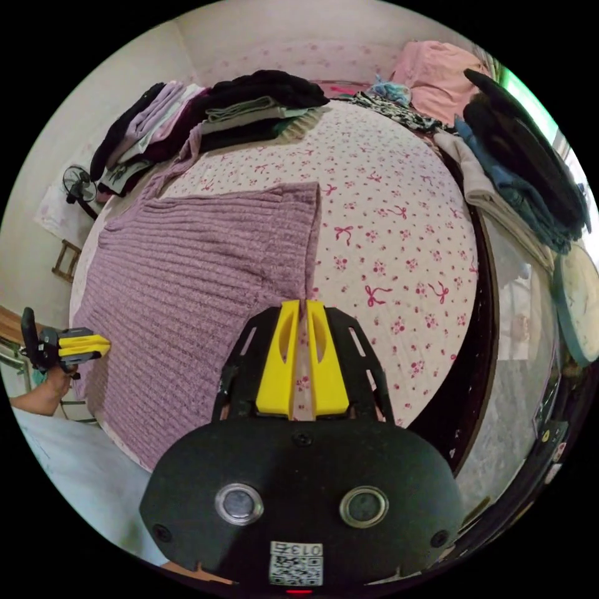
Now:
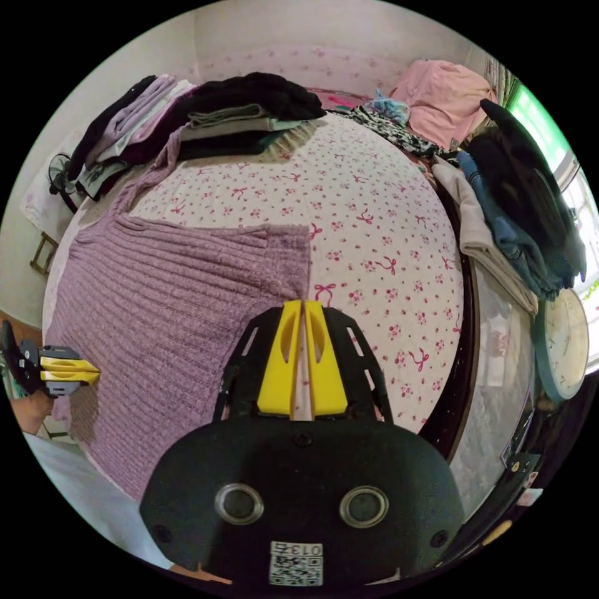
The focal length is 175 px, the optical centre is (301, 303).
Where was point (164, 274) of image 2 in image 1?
[200, 234]
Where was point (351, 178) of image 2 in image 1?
[358, 149]
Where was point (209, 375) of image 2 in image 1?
[241, 308]
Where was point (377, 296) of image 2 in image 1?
[391, 235]
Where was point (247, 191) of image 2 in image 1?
[268, 166]
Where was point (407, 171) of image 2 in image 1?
[410, 142]
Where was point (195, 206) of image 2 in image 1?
[223, 182]
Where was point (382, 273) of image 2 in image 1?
[394, 218]
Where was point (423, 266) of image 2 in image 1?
[433, 214]
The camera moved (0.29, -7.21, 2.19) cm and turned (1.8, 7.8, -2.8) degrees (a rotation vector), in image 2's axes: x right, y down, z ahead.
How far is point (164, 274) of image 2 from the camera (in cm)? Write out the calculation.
Match in image 1: (200, 234)
Lens distortion: too large to triangulate
Depth: about 19.9 cm
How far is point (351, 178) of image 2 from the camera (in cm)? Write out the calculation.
Match in image 1: (358, 149)
Lens distortion: too large to triangulate
Depth: about 27.9 cm
